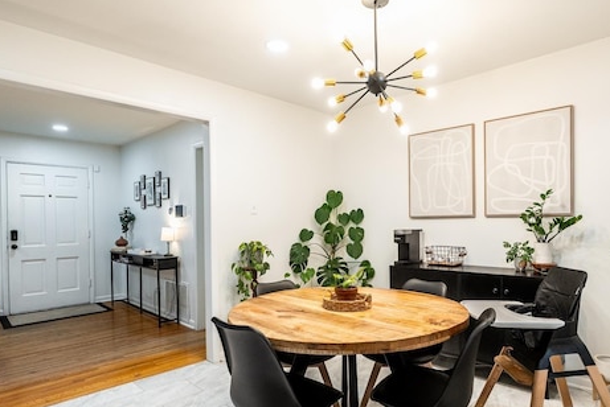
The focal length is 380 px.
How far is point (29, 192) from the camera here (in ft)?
19.3

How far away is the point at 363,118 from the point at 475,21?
1.95 meters

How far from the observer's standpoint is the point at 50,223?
6026 mm

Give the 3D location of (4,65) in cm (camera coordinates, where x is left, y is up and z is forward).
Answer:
(190, 88, 268)

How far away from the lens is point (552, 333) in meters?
1.70

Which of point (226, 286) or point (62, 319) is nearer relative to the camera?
point (226, 286)

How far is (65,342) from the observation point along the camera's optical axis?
166 inches

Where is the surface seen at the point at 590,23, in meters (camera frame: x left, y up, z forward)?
(-1.94, 1.22, 2.42)

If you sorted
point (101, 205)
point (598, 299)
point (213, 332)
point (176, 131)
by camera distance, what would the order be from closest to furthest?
point (598, 299), point (213, 332), point (176, 131), point (101, 205)

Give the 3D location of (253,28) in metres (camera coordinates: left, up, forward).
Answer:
(0.34, 1.19, 2.69)

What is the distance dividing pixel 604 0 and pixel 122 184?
260 inches

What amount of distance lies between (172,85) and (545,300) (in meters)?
3.30

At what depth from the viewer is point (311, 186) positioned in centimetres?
447

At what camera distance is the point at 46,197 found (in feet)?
19.7

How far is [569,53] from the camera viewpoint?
2.78 meters

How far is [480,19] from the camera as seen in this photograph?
7.95 feet

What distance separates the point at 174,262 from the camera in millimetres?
4870

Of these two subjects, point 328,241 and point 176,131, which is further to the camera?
point 176,131

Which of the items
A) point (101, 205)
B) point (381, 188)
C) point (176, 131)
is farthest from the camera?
point (101, 205)

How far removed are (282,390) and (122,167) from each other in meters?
6.06

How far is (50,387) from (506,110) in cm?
432

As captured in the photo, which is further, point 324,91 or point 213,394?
point 324,91

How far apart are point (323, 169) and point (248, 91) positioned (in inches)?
49.4
